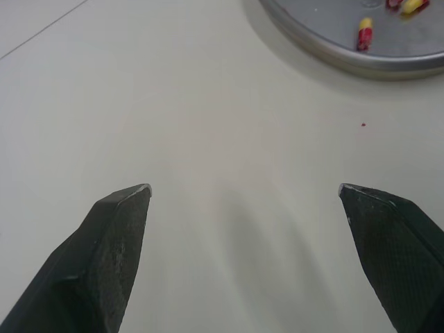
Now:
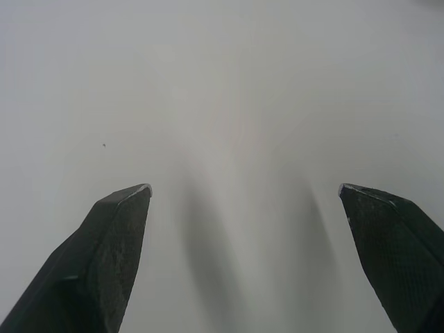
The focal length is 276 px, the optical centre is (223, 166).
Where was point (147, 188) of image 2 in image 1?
on the gripper
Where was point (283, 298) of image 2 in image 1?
out of view
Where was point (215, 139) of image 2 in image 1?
[193, 220]
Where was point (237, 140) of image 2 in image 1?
[211, 218]
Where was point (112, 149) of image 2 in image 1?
hidden
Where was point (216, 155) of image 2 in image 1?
[196, 233]
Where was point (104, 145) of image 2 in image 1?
hidden
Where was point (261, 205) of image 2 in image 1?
[237, 275]
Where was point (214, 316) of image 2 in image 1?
out of view
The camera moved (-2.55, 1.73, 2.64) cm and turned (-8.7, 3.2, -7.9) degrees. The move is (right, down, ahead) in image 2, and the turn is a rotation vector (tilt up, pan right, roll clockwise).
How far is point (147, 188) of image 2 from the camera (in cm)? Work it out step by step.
Same point in image 1: it moves with the camera, so can't triangulate
Estimated depth ≈ 9.9 cm
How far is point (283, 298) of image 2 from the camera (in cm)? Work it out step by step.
Same point in image 1: out of view, so can't triangulate
Estimated depth ≈ 11.7 cm
